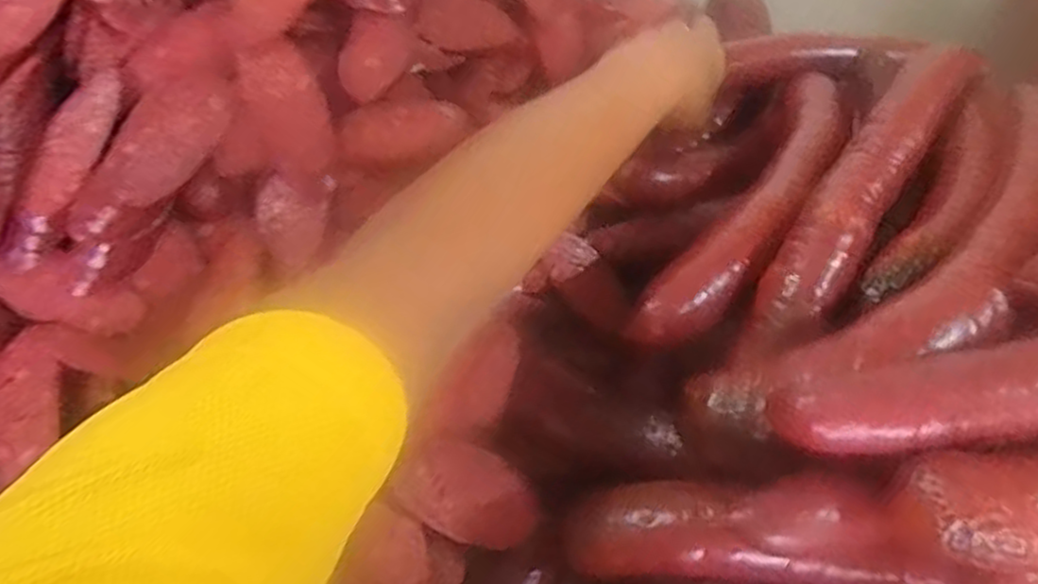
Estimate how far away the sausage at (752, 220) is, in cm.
42.9
